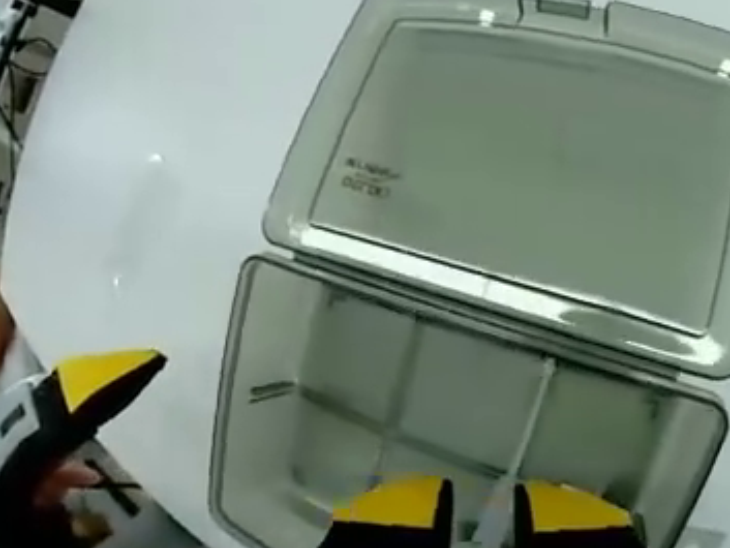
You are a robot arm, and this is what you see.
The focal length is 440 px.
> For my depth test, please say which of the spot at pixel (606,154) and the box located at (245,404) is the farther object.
box located at (245,404)
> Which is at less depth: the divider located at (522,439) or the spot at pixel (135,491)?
divider located at (522,439)
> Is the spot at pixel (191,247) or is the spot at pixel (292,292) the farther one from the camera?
spot at pixel (191,247)
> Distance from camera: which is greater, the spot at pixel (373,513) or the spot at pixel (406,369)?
spot at pixel (406,369)
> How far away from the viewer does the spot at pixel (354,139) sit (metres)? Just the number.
0.158
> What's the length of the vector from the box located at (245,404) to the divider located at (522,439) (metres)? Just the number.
0.107
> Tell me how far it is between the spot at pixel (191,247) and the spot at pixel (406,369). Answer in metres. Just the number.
0.146
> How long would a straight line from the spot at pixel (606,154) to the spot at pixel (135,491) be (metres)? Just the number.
0.349
